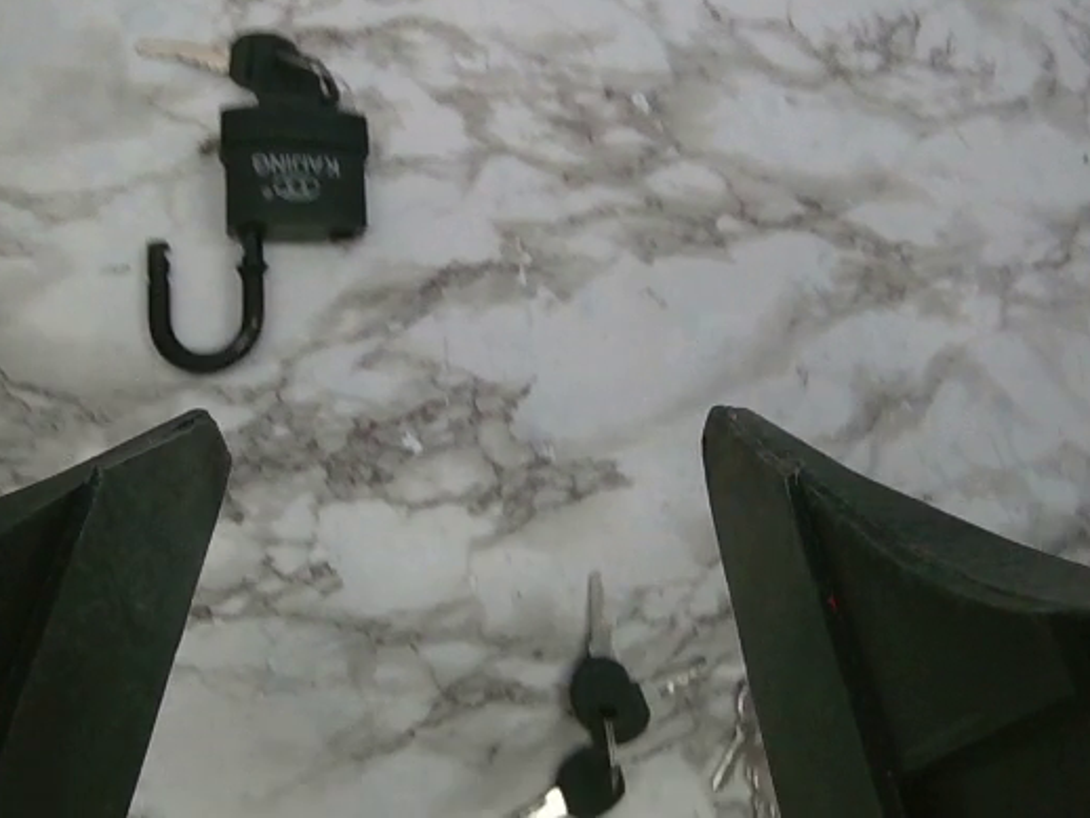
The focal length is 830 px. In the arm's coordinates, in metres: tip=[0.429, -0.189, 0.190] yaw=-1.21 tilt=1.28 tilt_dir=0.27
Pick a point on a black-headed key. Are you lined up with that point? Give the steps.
Black-headed key: at (609, 703)
Where the gripper would land if lowered vertically: (345, 546)
Gap right in the image ≈ 0.096 m
Gap up in the image ≈ -0.053 m
Image right, in the arm's axes = (cos(yaw), sin(yaw)) = (cos(-1.21), sin(-1.21)) = (0.353, -0.936)
Image up, in the arm's axes = (-sin(yaw), cos(yaw)) = (0.936, 0.353)
Move = gap right * image right + gap up * image up = 0.096 * (0.353, -0.936) + (-0.053) * (0.936, 0.353) = (-0.016, -0.109) m
Target = tip + move = (0.429, -0.189) + (-0.016, -0.109) = (0.413, -0.298) m
Length of the move = sqrt((-0.016)^2 + (-0.109)^2) = 0.110 m
Lined up (within 0.02 m)? 0.110 >= 0.02, so no
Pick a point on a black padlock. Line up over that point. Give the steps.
Black padlock: at (291, 150)
Where the gripper would land if lowered vertically: (345, 546)
Gap right in the image ≈ -0.033 m
Gap up in the image ≈ 0.141 m
Image right, in the arm's axes = (cos(yaw), sin(yaw)) = (cos(-1.21), sin(-1.21)) = (0.353, -0.936)
Image up, in the arm's axes = (-sin(yaw), cos(yaw)) = (0.936, 0.353)
Move = gap right * image right + gap up * image up = -0.033 * (0.353, -0.936) + 0.141 * (0.936, 0.353) = (0.120, 0.081) m
Target = tip + move = (0.429, -0.189) + (0.120, 0.081) = (0.549, -0.108) m
Length of the move = sqrt(0.120^2 + 0.081^2) = 0.145 m
Lined up before moving (within 0.02 m)? 0.145 >= 0.02, so no
